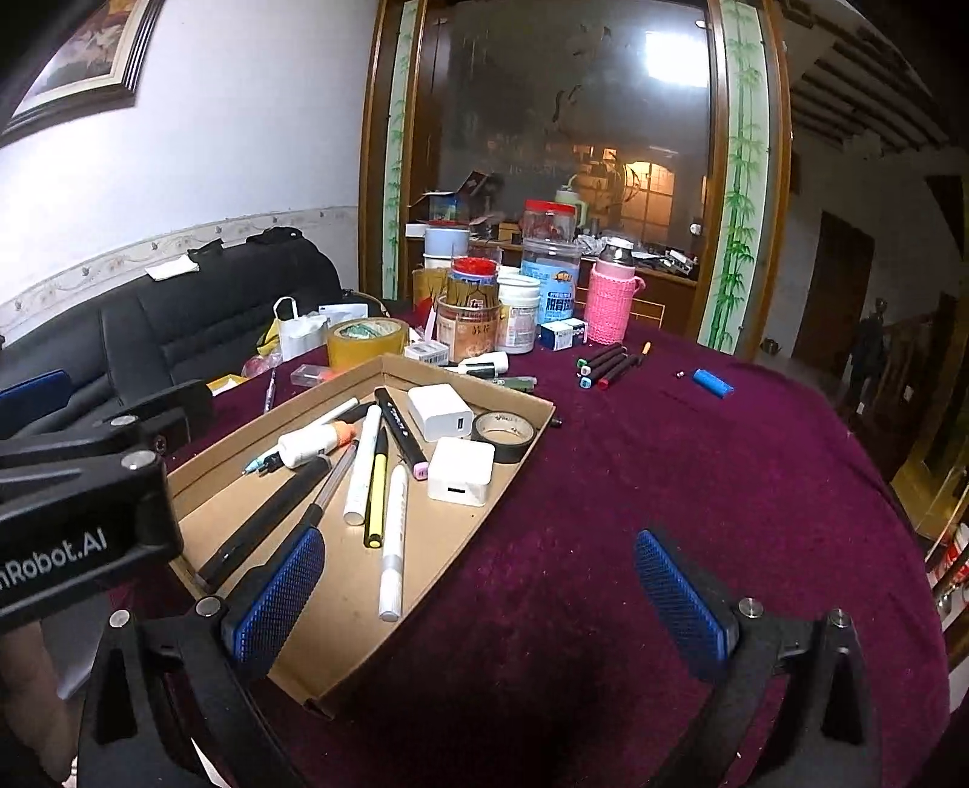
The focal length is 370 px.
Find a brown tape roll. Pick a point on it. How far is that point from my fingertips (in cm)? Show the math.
Where the fingertips would meet: at (481, 520), depth ≈ 12.9 cm
Brown tape roll: at (367, 343), depth ≈ 41.5 cm
Forward = object depth - fingertip depth = 41.5 - 12.9 = 28.6 cm
Right of the fingertips ≈ -13.0 cm
Down from the fingertips ≈ -12.3 cm
Straight-line distance = sqrt(forward^2 + right^2 + down^2) = sqrt(28.6^2 + (-13.0)^2 + (-12.3)^2) = 33.7 cm
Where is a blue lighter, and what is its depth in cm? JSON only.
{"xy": [713, 383], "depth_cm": 48.8}
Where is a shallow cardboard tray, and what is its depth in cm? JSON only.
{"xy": [340, 643], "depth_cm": 16.4}
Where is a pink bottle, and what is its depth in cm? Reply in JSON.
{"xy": [612, 303], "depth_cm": 56.7}
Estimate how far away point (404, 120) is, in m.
1.20
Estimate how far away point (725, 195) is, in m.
0.96
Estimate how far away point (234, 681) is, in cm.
4.3
